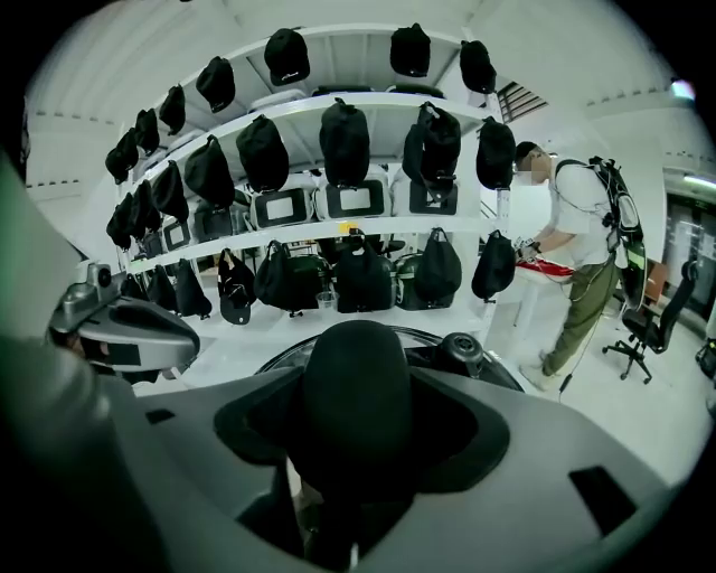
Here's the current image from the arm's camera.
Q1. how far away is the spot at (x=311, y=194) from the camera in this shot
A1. 664 mm

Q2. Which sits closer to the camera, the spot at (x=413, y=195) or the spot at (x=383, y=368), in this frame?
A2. the spot at (x=383, y=368)

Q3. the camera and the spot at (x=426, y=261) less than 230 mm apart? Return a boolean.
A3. false

